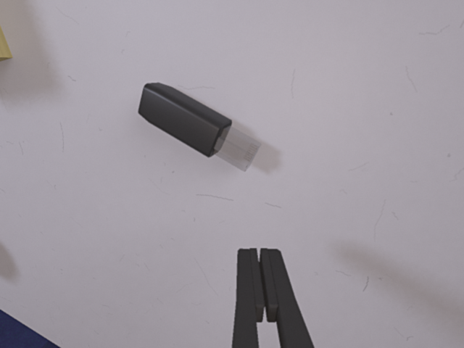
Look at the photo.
How far in front of the tool tip does the plug sit along the approach axis, ignoring sideways offset?
~3.4cm
Verify: TCP axis passes within 5cm of the spot at 426,6. Answer yes or no.
no
Quick one: gripper-relative move to the spot at 311,175, all three components?
2.4cm right, 1.4cm up, 2.9cm forward
Tell me the along-axis distance from the gripper's tips to the spot at 393,283.
~1.2cm
Distance and direction, both horizontal and vertical, from the gripper's aim to the plug?
2.1cm left, 3.3cm up
